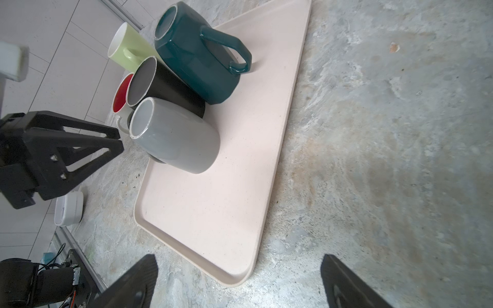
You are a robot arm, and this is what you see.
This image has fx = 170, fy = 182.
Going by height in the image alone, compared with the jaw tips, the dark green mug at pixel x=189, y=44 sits higher.
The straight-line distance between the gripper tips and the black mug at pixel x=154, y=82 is 24.9 cm.
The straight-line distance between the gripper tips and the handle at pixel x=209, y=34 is 24.4 cm.
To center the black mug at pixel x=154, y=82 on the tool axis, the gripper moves 12.2 cm to the left and 7.4 cm up.
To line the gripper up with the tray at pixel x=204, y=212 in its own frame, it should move 5.2 cm to the left and 8.7 cm down.
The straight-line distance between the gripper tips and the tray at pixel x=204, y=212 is 16.9 cm.
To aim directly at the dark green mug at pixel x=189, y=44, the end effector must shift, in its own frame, up.
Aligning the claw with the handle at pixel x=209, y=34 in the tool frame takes 4.0 cm to the left and 12.6 cm up.
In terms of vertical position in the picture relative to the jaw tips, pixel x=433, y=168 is further up.
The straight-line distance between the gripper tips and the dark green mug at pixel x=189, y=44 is 24.1 cm.
